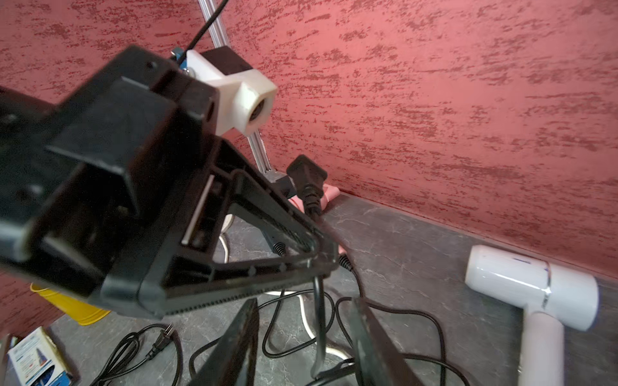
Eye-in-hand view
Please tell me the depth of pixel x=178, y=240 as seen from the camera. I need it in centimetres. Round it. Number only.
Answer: 7
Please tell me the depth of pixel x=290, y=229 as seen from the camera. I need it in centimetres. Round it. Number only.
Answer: 11
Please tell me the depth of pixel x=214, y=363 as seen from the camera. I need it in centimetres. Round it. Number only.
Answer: 6
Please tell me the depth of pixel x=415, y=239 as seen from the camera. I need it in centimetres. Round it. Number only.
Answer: 44
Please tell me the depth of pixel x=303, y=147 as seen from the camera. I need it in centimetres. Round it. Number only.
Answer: 66
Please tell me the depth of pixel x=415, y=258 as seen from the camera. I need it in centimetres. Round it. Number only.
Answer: 40
